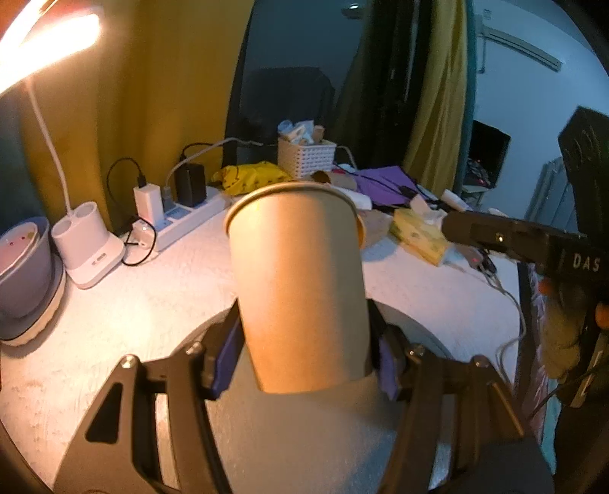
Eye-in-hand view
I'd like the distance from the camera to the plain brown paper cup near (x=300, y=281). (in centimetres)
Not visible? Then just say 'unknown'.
Around 8.2cm.
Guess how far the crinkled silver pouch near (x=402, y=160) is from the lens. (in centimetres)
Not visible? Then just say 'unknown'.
unknown
